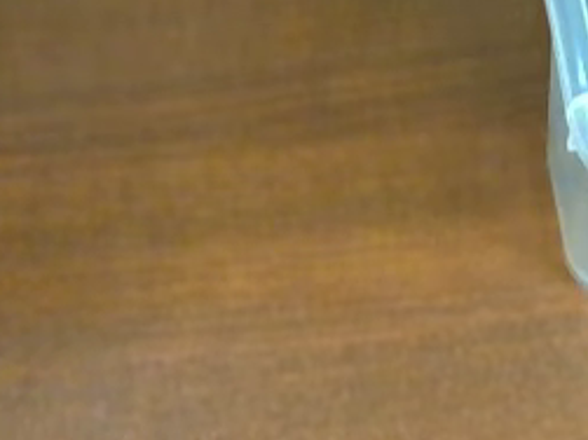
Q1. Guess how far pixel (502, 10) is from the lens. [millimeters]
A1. Around 376 mm.

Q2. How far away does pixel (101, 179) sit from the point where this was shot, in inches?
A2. Around 14.8 in.

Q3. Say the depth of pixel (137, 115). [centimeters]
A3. Around 38.8 cm.

